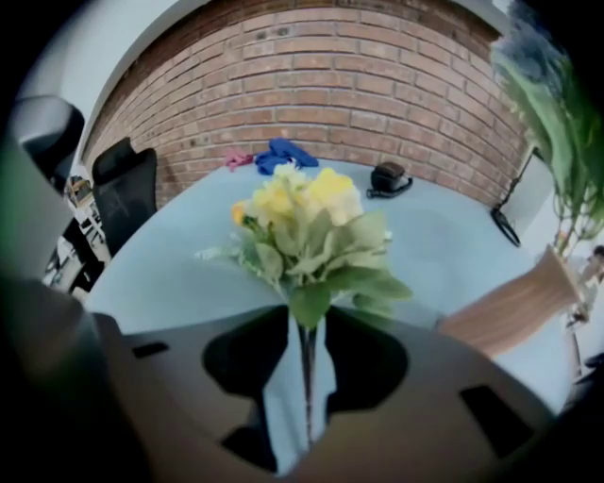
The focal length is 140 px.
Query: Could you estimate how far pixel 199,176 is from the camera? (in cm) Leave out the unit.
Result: 61.4
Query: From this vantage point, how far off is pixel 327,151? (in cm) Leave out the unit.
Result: 44.3
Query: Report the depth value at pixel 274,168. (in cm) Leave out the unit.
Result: 32.4
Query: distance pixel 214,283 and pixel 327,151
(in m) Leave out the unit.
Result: 0.496
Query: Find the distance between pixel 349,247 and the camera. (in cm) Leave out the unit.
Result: 10.3
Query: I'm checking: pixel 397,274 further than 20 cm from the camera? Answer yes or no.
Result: No.
